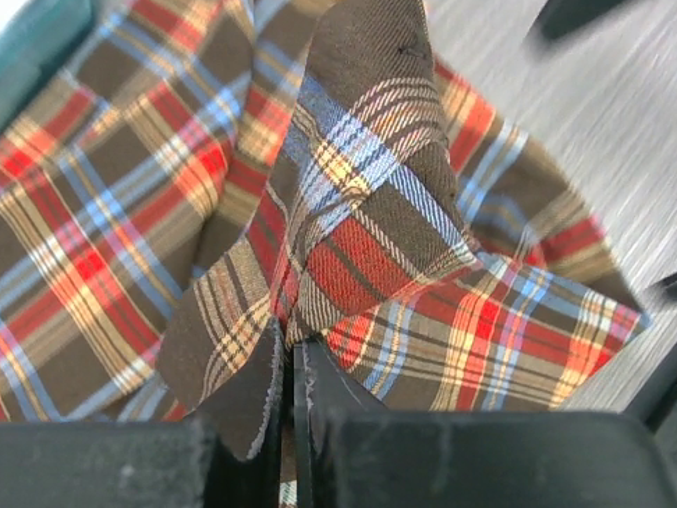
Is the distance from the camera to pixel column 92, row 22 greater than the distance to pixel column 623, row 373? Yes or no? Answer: yes
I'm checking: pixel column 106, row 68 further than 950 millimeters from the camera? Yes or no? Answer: no
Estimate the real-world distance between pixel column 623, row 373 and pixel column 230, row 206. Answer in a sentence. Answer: My estimate is 298 millimeters.
